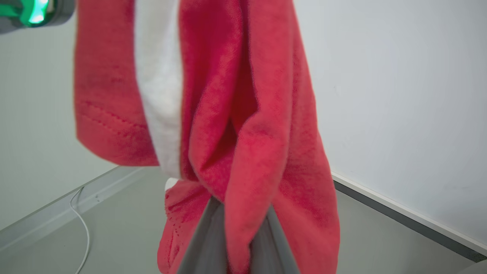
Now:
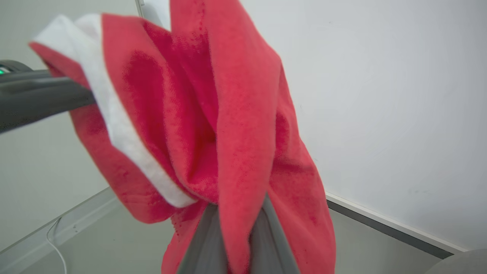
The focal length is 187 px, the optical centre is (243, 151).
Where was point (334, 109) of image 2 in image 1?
[372, 91]
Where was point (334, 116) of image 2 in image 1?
[371, 99]
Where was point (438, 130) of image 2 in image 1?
out of view
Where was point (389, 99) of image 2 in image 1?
[438, 83]
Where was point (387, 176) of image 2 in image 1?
[422, 168]
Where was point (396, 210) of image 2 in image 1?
[425, 204]
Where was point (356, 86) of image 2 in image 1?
[401, 66]
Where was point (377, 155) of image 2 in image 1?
[415, 145]
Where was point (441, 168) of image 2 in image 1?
[483, 163]
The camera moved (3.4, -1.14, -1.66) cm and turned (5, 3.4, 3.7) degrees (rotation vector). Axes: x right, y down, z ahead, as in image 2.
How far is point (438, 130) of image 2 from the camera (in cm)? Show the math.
Match in image 1: out of view, so can't triangulate
Depth by eye ≈ 34.8 cm
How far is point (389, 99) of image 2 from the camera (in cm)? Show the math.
Match in image 1: (438, 83)
Lens distortion: too large to triangulate
Depth by eye ≈ 37.7 cm
